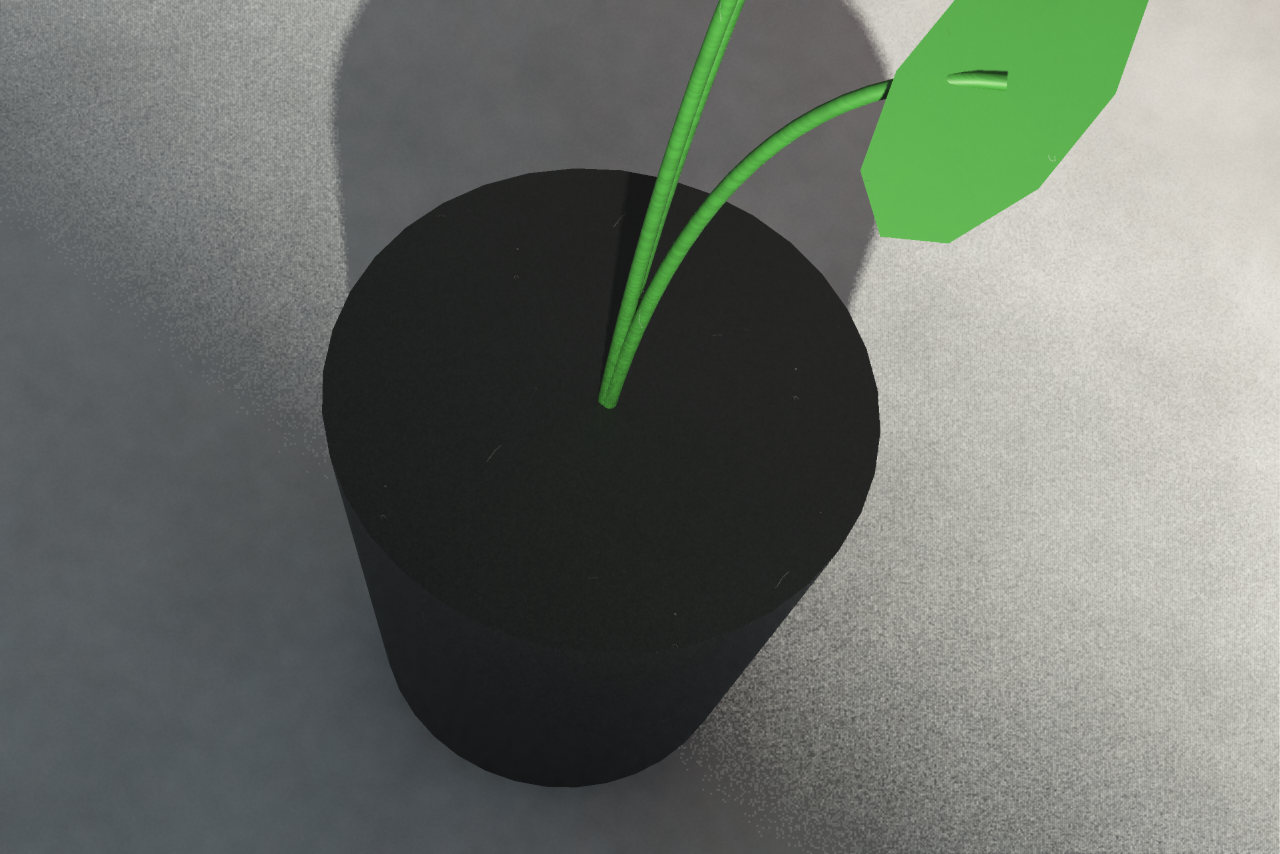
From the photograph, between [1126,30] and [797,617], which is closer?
[1126,30]

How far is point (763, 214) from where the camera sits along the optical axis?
42.14 inches

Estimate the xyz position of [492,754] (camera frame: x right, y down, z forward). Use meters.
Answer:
(-0.041, 0.090, 0.948)

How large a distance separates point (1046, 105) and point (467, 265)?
19.9cm

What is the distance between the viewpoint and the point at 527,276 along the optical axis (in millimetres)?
896

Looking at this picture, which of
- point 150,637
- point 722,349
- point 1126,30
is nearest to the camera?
point 1126,30

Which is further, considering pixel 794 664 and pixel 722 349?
pixel 794 664

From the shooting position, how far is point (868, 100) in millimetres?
757

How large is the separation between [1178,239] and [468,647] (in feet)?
1.062

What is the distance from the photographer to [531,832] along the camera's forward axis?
0.958 metres

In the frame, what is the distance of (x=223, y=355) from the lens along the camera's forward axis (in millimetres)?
1024

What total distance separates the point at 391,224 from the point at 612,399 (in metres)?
0.200

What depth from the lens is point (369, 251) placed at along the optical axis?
1.048 meters

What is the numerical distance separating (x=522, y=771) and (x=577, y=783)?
0.018 metres

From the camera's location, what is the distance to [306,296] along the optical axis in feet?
3.403

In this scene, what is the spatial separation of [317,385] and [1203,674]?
0.275 metres

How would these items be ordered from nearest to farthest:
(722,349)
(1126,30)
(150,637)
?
(1126,30) → (722,349) → (150,637)

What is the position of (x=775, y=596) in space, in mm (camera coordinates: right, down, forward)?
(34, 42, 857)

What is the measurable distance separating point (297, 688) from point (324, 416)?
130 mm

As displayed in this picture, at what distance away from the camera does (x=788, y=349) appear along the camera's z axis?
2.931ft

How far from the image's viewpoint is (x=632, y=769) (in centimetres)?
96.3

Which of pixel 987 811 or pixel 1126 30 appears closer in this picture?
pixel 1126 30

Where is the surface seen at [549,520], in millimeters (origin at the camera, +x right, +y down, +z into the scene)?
(-23, 23, 861)
